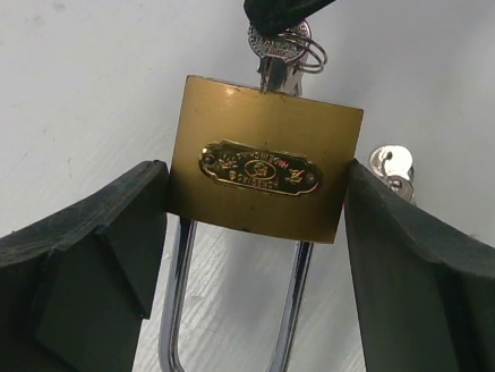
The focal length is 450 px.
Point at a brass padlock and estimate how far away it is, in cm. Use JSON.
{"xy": [261, 159], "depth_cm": 13.5}
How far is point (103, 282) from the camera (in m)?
0.09
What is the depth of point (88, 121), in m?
0.27
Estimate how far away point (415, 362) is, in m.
0.08
